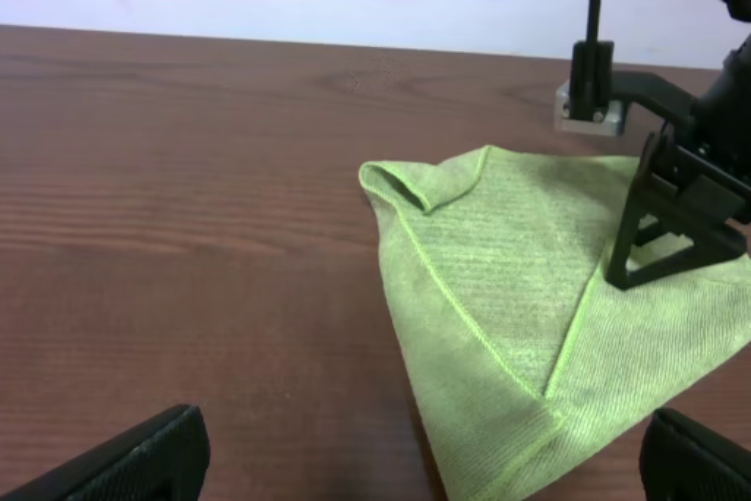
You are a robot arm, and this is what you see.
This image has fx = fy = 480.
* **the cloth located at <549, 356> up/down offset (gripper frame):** down 9.7 cm
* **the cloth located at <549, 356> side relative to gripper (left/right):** right
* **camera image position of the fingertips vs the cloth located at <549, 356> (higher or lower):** lower
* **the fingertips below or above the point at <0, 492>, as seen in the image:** above
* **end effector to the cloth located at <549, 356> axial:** 15.4 cm
